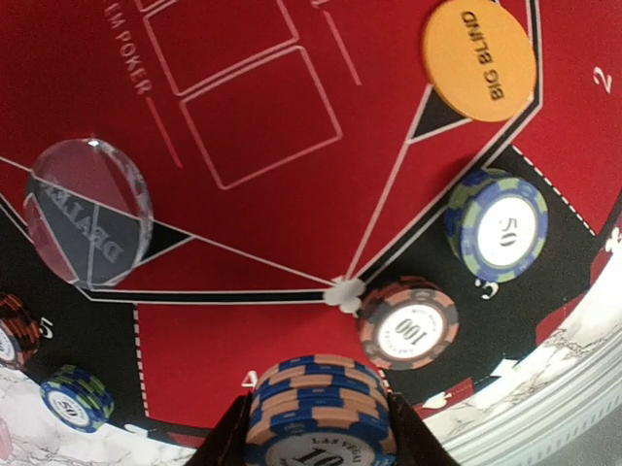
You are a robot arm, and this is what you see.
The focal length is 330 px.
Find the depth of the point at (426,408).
The point at (426,408) sits about 15.6 cm away.
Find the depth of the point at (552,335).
The point at (552,335) sits about 15.0 cm away.
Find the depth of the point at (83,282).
The point at (83,282) sits about 11.1 cm away.
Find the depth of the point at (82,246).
The point at (82,246) sits about 10.8 cm away.
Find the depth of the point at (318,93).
The point at (318,93) sits about 10.2 cm away.
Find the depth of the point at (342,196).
The point at (342,196) sits about 11.5 cm away.
